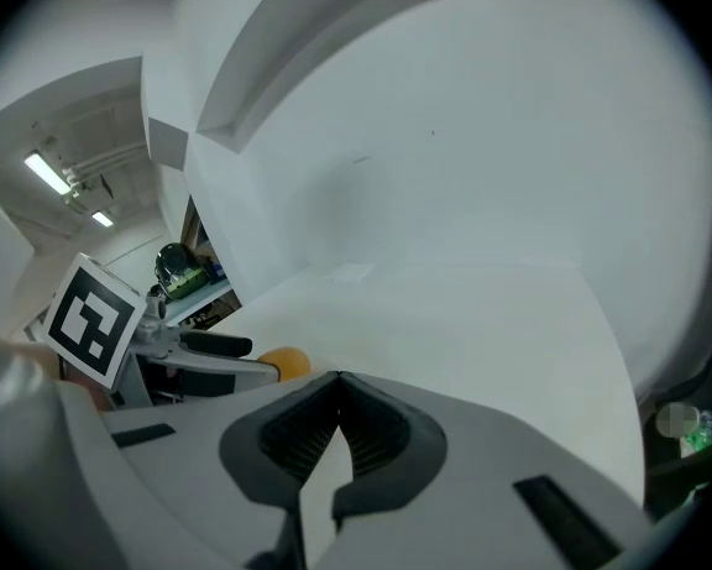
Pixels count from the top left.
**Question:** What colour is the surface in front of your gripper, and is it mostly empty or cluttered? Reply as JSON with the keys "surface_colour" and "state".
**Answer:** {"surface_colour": "white", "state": "mostly empty"}

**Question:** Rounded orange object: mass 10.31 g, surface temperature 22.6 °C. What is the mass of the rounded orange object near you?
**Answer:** The rounded orange object has a mass of 10.31 g.

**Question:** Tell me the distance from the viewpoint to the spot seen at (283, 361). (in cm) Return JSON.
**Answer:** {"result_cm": 20.3}

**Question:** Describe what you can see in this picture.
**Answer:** A gripper's dark fingers reach over a mostly bare white surface with white walls around it, while another gripper on the left is beside a rounded orange object, and a room with ceiling lights is visible beyond.

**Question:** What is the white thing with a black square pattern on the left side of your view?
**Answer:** A fiducial marker

